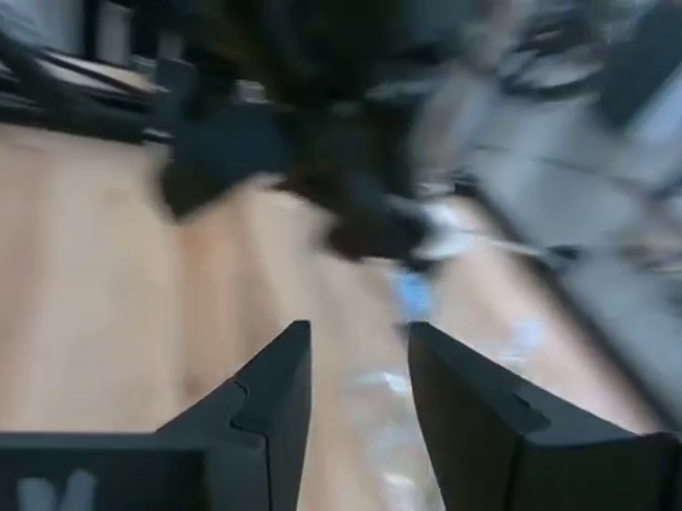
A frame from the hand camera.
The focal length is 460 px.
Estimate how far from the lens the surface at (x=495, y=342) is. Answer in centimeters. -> Depth: 42.2 cm.
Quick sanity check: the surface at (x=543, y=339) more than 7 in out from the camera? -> Yes.
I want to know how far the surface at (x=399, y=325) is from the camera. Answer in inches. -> Its depth is about 15.4 in.
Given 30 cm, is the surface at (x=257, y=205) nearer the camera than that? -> No.
